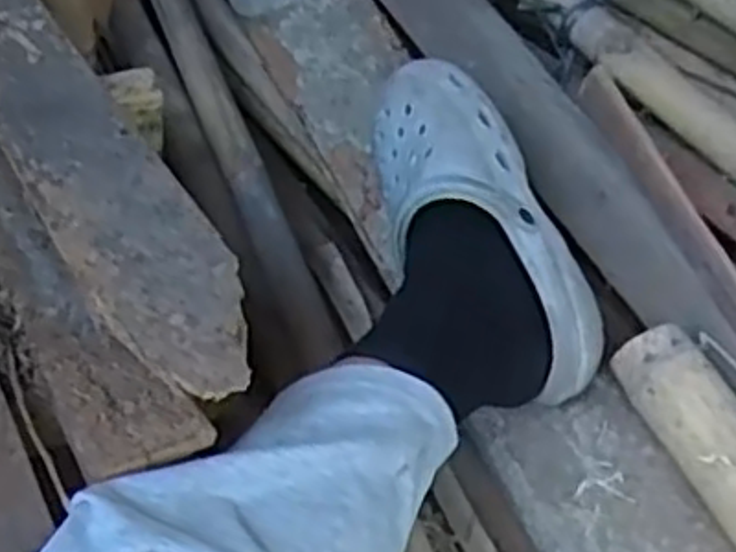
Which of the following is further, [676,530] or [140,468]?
[676,530]

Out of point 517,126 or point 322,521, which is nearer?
point 322,521

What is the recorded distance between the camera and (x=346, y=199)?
0.908 m

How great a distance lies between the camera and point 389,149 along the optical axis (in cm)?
82.5

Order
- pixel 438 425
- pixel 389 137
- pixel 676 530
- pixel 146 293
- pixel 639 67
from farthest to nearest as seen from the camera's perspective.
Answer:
pixel 639 67 → pixel 389 137 → pixel 676 530 → pixel 438 425 → pixel 146 293

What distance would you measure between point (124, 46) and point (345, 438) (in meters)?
0.645

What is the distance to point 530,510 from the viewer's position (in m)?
0.748

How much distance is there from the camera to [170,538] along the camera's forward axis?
478mm

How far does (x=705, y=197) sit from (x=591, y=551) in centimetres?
34.1

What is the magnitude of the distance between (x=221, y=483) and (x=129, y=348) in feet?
0.284

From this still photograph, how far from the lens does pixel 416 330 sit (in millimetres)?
714

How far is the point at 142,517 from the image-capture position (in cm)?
48.8

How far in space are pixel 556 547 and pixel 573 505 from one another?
3.1 cm

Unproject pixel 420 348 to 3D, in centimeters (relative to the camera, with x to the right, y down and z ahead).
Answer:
(3.4, 4.8, 71.0)

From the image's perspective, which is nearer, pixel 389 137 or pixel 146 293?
pixel 146 293

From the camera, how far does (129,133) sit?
686mm

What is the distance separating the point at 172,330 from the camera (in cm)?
55.6

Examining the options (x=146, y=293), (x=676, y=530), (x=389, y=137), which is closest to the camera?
(x=146, y=293)

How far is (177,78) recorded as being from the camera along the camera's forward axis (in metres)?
1.033

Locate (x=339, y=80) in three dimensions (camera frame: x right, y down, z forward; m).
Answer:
(-0.027, -0.178, 0.966)

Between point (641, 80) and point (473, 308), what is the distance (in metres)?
0.352

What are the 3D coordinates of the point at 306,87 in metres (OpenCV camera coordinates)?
(-0.058, -0.174, 0.976)

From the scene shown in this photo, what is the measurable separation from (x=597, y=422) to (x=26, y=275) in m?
0.400
